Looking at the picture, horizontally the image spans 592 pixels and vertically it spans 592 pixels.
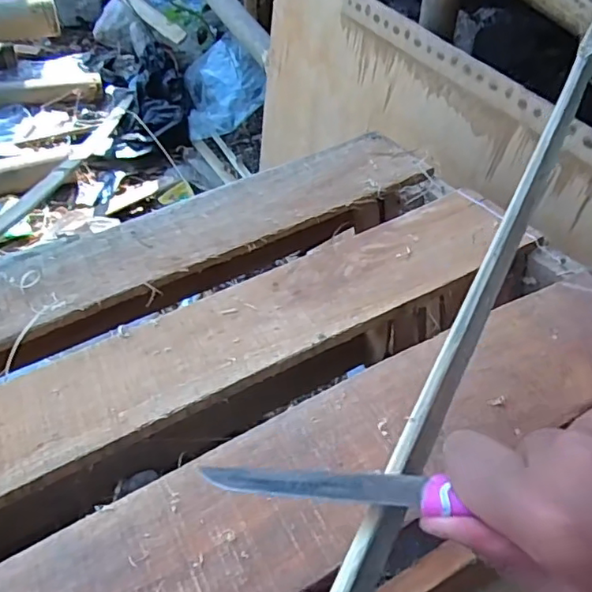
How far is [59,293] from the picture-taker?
413 mm

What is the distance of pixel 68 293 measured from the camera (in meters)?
0.414

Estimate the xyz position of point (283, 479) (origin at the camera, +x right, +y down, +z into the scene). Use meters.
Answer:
(-0.005, 0.073, 0.224)

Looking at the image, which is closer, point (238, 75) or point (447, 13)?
point (447, 13)

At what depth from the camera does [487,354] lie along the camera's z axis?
0.340 metres

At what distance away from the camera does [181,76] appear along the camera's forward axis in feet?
3.939

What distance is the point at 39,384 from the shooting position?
356mm

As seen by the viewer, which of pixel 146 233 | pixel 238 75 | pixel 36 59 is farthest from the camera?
pixel 36 59

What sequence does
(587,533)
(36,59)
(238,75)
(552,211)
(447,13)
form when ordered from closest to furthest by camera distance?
(587,533) → (552,211) → (447,13) → (238,75) → (36,59)

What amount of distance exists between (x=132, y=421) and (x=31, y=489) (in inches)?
2.44

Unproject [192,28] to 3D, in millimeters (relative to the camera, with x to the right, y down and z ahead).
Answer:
(-239, -621, 1302)

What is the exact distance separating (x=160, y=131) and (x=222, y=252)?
720mm

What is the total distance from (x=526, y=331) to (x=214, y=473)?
21.9cm

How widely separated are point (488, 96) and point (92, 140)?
2.575 ft

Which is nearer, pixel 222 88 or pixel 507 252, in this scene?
pixel 507 252

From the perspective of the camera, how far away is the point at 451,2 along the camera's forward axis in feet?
2.169

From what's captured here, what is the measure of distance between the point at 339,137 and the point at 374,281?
440 millimetres

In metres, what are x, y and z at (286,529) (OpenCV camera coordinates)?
(-0.004, 0.112, 0.269)

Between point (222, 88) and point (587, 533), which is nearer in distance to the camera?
point (587, 533)

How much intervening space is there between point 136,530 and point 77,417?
0.294ft

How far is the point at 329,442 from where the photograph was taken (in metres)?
0.301

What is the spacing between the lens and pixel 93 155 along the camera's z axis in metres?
1.049

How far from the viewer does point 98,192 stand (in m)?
1.025
